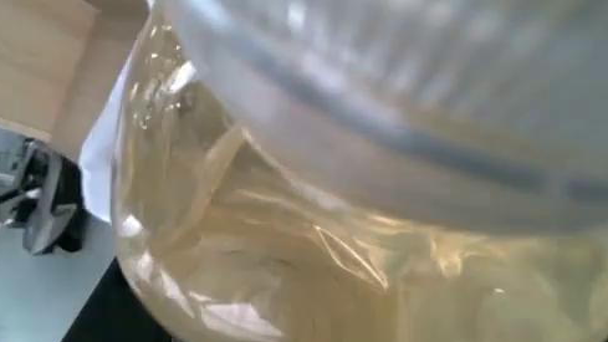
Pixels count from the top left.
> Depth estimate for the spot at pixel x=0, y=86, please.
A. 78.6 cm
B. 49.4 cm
A.
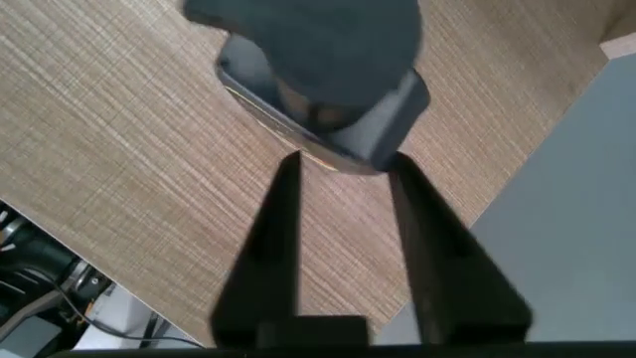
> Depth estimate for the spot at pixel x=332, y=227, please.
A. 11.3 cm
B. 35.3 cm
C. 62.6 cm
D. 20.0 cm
D.
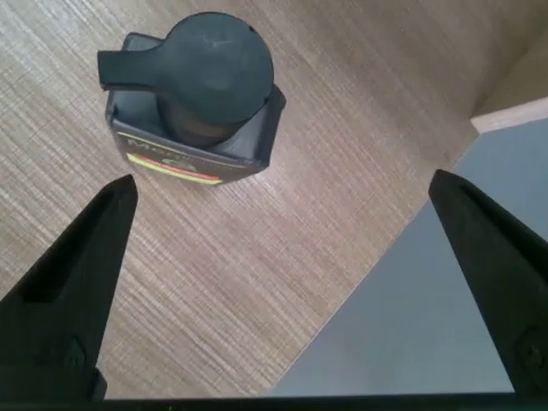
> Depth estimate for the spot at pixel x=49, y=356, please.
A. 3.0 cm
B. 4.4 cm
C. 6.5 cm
C.
